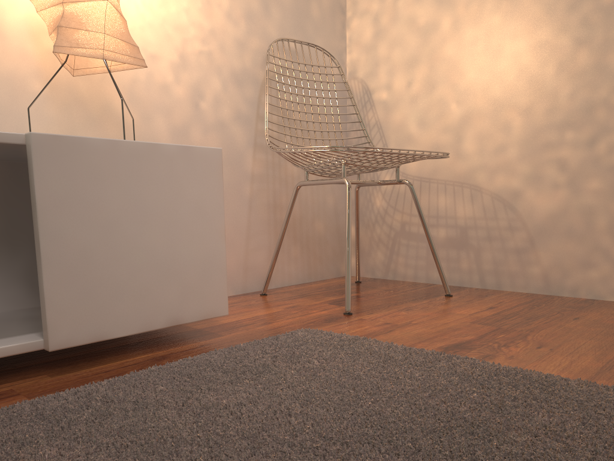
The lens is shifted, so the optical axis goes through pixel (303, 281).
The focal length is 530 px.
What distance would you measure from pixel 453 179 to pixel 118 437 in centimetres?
160

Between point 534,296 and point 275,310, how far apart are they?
0.86m

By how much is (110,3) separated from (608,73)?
1386 millimetres

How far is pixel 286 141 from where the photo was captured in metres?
1.81

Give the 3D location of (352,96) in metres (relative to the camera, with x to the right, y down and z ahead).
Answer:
(0.19, -0.69, 1.99)

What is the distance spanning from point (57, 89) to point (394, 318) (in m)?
1.07

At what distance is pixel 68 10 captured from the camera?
115cm

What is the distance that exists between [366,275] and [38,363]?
57.1 inches

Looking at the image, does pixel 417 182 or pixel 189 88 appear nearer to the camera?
pixel 189 88

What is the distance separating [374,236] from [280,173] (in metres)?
0.49

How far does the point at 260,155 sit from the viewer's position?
1901mm

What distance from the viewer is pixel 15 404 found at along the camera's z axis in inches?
31.1

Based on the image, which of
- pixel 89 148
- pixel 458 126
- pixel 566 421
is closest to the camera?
pixel 566 421

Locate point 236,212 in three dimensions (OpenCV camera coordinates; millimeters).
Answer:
(-232, -240, 1842)

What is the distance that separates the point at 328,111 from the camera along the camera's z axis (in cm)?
215

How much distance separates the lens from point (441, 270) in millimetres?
1752

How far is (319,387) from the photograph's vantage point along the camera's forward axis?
0.83 meters

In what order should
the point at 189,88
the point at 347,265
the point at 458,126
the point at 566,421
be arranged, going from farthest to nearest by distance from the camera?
1. the point at 458,126
2. the point at 189,88
3. the point at 347,265
4. the point at 566,421

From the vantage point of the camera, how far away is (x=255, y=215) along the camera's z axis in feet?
6.25

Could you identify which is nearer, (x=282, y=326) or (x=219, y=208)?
(x=219, y=208)

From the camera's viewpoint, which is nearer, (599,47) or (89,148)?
(89,148)

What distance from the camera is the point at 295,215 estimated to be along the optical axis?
2.06 meters

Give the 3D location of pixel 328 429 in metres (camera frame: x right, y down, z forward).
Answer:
(0.03, 0.19, 0.69)
